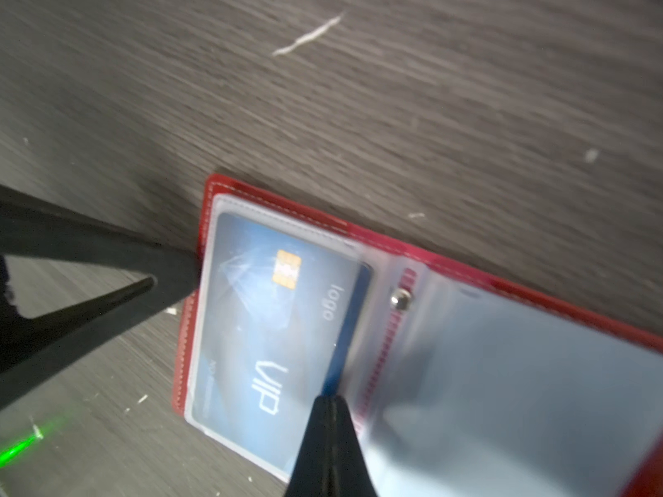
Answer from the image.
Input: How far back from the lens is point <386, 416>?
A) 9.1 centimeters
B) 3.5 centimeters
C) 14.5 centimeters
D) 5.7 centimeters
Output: A
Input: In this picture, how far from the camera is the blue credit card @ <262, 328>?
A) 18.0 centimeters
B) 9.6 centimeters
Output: B
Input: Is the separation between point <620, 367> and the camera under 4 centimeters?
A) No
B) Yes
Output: A
